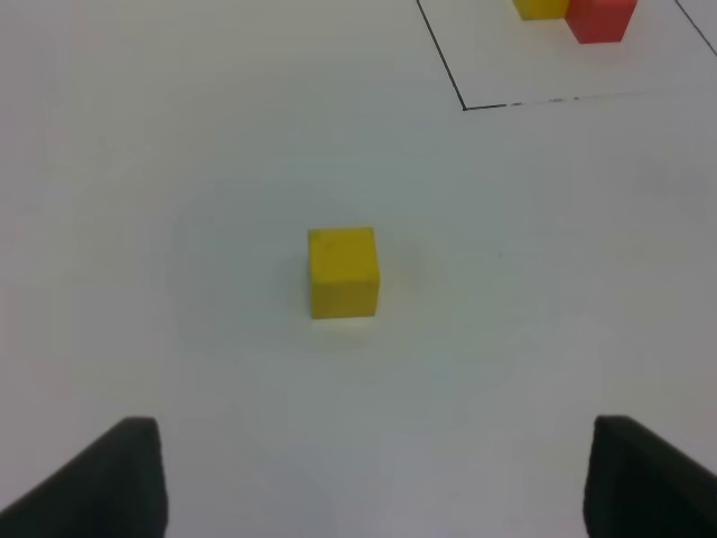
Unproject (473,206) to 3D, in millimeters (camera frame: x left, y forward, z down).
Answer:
(-75, 473, -46)

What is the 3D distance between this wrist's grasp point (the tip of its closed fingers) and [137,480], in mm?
42

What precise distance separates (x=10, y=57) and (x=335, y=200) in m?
0.297

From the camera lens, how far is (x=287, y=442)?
35.8cm

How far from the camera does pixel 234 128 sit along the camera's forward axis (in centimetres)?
50.9

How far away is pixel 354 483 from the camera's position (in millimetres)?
346

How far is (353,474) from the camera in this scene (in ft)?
1.146

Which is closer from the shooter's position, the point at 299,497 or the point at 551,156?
the point at 299,497

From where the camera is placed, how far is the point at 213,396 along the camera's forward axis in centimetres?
37.3

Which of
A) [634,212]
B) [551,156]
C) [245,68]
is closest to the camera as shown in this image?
[634,212]

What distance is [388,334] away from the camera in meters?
0.404

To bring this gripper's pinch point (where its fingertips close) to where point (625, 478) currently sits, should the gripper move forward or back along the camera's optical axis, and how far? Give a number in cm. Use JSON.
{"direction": "back", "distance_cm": 2.1}

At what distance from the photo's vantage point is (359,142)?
1.663ft

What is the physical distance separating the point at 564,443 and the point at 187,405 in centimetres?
20.3

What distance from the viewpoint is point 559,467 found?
0.358 m

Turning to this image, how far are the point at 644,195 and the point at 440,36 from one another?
0.228 m

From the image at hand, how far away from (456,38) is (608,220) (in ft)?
0.742

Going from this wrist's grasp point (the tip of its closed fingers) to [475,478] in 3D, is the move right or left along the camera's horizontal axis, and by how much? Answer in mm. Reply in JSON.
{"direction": "right", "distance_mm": 54}

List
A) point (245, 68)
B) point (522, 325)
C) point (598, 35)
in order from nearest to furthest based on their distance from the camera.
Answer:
1. point (522, 325)
2. point (245, 68)
3. point (598, 35)

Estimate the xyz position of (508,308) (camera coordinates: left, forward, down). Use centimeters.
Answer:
(-8.9, 42.0, 2.2)

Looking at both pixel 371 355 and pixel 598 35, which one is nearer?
pixel 371 355

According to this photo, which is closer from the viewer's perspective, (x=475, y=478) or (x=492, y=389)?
(x=475, y=478)

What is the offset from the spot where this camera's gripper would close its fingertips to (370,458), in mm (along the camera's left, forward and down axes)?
(1, 231, 67)

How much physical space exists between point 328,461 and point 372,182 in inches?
8.23

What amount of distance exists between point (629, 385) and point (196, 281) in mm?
263

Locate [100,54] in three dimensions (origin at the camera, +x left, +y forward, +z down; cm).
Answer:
(21.3, 55.3, -17.6)

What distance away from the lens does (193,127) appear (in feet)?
1.661
